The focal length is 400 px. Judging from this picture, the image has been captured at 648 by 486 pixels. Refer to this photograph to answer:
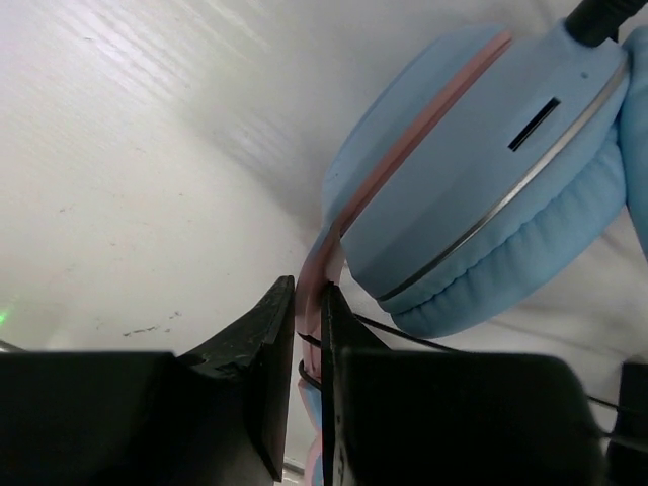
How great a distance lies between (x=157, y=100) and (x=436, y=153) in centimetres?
10.7

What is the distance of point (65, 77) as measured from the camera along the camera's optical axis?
0.136 m

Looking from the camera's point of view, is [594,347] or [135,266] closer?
[135,266]

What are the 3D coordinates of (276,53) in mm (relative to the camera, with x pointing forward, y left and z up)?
(129, 15, 63)

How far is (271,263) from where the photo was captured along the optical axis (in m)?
0.181

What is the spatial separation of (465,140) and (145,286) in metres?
0.168

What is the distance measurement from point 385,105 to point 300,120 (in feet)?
0.205

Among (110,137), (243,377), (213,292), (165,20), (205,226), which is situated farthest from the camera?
(213,292)

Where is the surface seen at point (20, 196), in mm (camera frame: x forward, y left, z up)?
(165, 128, 21)

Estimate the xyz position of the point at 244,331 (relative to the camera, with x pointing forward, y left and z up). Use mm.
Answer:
(96, 19, -20)

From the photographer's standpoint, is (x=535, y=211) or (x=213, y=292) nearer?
(x=535, y=211)

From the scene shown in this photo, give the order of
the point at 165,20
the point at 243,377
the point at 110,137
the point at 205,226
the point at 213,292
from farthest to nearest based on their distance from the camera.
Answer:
the point at 213,292
the point at 205,226
the point at 110,137
the point at 165,20
the point at 243,377

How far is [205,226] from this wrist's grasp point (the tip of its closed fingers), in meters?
0.056

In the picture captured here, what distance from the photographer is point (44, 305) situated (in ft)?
0.668

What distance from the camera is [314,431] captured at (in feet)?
0.870

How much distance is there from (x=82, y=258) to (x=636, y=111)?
0.207 meters

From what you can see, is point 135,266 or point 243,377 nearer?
point 243,377

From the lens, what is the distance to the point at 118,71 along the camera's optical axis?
0.134 metres

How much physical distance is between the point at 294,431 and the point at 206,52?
0.764ft

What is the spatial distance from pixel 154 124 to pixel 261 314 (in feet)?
0.281

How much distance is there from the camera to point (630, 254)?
170mm

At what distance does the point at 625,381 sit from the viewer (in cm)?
21.7

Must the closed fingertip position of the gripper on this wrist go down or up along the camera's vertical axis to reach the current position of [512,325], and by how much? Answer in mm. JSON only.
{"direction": "down", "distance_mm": 23}

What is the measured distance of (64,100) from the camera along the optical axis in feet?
0.463

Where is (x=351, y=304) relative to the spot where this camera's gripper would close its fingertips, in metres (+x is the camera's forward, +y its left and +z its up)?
(0.045, -0.020, -0.011)

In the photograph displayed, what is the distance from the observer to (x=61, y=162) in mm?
156

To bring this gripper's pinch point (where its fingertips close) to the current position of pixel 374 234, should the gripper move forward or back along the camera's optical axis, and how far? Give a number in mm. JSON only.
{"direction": "back", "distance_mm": 61}
